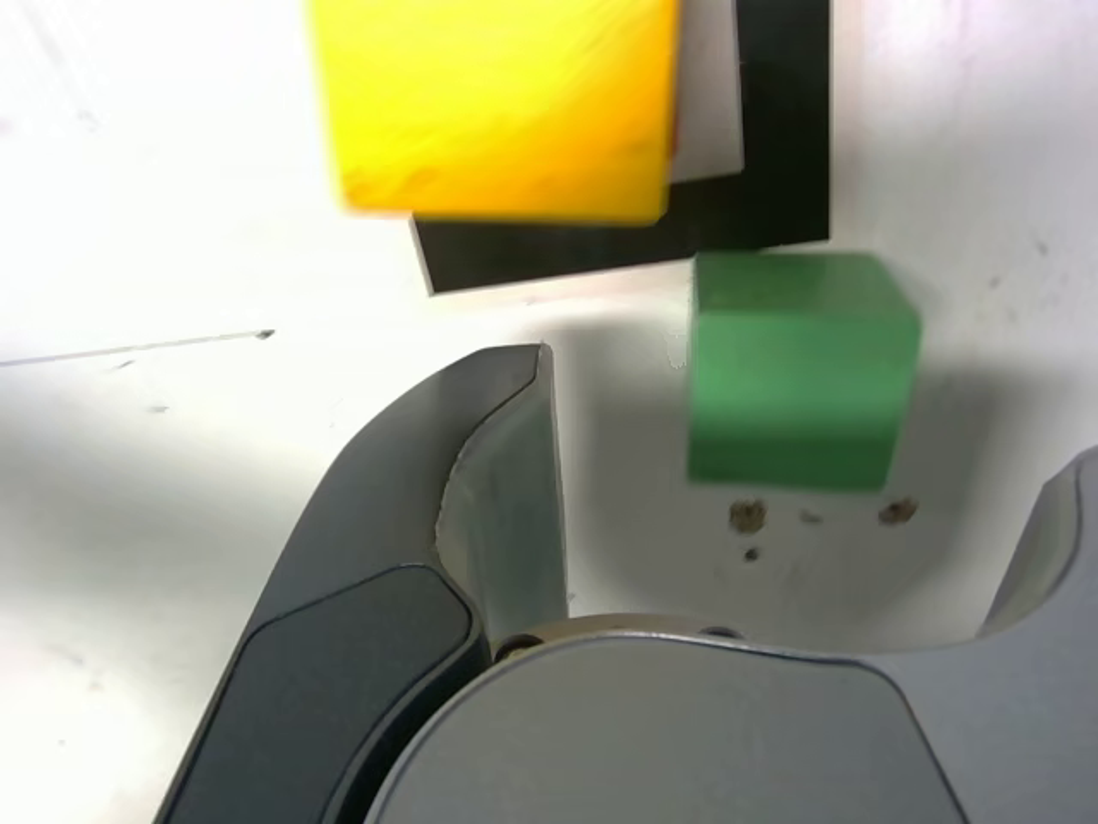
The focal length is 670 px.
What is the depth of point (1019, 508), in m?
0.176
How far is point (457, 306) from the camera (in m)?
0.175
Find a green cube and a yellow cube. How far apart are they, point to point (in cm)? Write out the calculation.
Green cube: at (807, 339), depth ≈ 11.8 cm
Yellow cube: at (493, 110), depth ≈ 7.4 cm
Difference across the image ≈ 5.6 cm
Depth difference = 11.8 − 7.4 = 4.4 cm
Total distance = √(difference across the image² + depth difference²) = √(5.6² + 4.4²) = 7.1 cm
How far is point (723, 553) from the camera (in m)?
0.200
